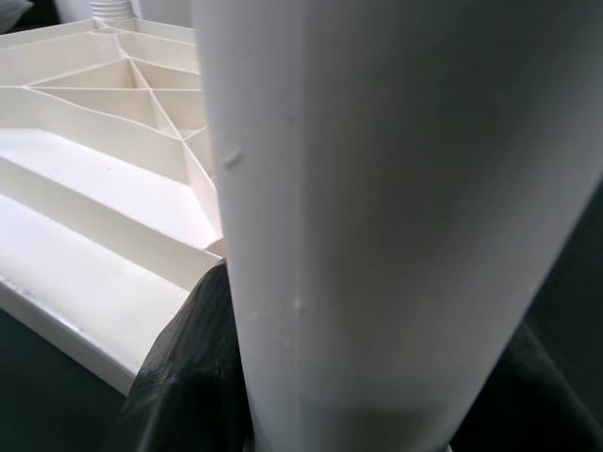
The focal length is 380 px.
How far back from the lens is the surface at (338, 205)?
About 5 cm.
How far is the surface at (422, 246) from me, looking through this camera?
About 5 cm.
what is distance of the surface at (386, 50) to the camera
About 4 cm.
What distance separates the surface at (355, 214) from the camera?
About 5 cm.
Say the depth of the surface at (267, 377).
About 6 cm.
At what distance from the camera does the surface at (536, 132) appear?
About 5 cm.
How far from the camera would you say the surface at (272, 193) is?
About 5 cm.
